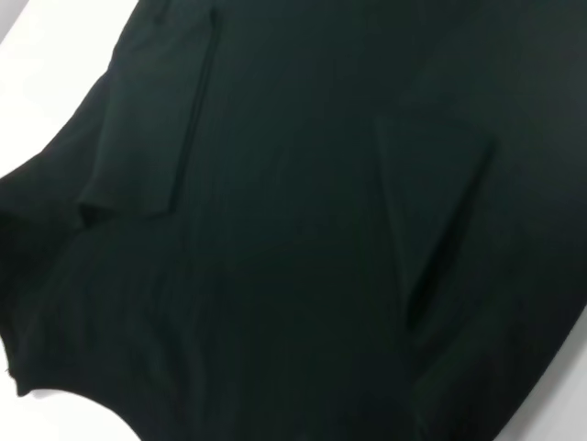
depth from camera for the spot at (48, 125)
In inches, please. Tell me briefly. Looks like 21.1 in.
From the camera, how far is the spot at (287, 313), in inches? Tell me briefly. The depth is 11.0 in.
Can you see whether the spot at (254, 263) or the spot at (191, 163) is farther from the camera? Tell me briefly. Looks like the spot at (191, 163).
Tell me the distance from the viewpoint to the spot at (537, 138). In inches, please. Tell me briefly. It's about 9.7 in away.
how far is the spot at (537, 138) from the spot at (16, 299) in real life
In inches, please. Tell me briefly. It's about 15.3 in.
